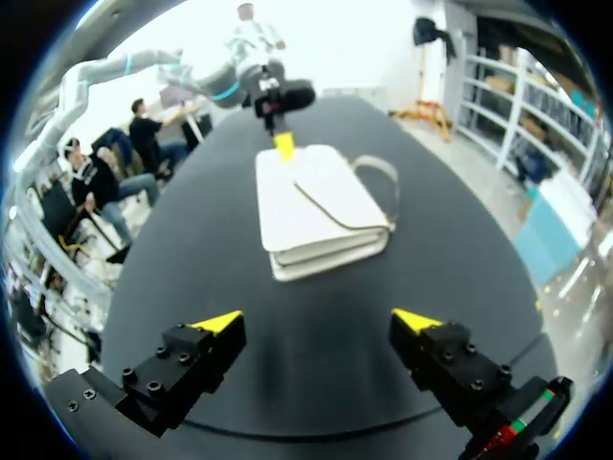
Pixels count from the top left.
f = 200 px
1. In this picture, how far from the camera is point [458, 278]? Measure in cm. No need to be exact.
The depth is 21 centimetres.
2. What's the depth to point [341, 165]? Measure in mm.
I'd estimate 277 millimetres.
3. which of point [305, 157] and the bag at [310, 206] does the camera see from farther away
Farther: point [305, 157]
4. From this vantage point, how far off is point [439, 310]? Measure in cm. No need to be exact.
Close to 18 centimetres.
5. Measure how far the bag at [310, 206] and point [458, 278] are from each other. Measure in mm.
They're about 202 millimetres apart.
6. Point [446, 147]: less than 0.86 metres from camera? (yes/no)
no
